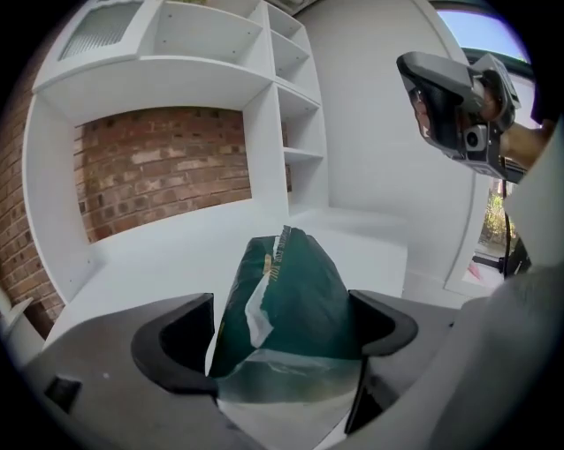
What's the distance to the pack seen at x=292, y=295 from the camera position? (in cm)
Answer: Approximately 7.6 cm.
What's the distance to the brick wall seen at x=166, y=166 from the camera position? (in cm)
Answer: Approximately 41.3 cm.
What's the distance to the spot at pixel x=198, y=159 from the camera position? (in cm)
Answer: Approximately 49.4 cm.
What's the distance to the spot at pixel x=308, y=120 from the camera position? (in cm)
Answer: Approximately 55.7 cm.
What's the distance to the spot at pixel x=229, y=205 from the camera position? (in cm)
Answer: Approximately 57.0 cm.
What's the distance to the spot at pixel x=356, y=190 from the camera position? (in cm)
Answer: Approximately 73.1 cm.
